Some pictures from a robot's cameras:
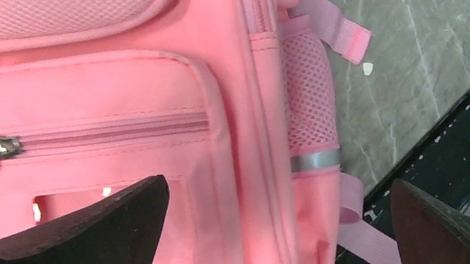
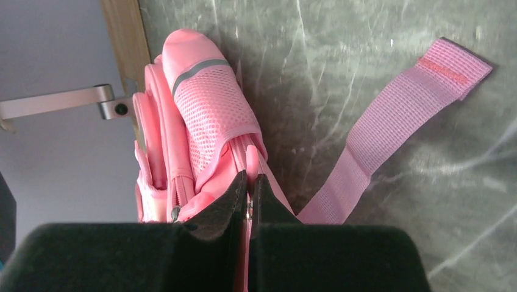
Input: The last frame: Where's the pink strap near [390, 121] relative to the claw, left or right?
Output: I'm going with right.
